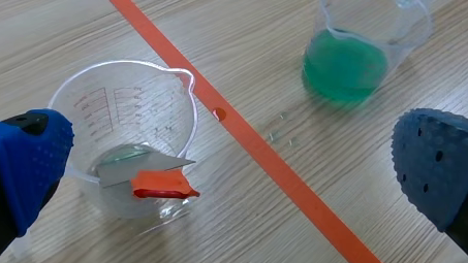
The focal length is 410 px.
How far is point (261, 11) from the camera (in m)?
0.451
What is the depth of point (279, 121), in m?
0.364
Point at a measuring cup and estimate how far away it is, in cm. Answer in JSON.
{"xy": [370, 23], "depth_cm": 38.3}
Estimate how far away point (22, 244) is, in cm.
28.5
